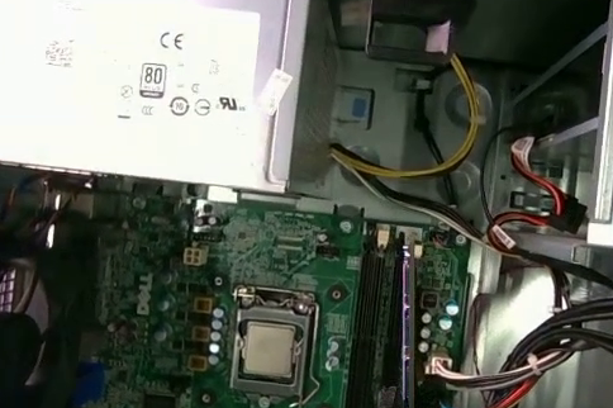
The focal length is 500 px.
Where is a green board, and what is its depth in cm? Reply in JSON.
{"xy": [175, 262], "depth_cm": 31.1}
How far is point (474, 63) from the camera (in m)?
0.320
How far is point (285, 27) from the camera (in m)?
0.175
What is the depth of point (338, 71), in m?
0.308
